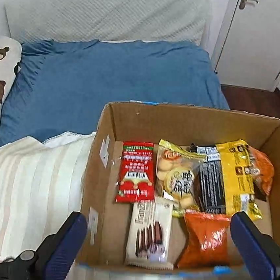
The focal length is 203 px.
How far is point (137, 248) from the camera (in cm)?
26.3
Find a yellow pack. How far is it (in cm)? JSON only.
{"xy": [237, 179], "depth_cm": 33.6}
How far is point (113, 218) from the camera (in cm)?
30.0
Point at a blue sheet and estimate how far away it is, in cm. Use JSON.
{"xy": [110, 82], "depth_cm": 100.6}
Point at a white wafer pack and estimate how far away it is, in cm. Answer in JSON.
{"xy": [150, 235], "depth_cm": 27.3}
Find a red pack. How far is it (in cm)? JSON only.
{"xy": [135, 172], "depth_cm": 32.6}
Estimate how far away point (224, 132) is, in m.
0.362
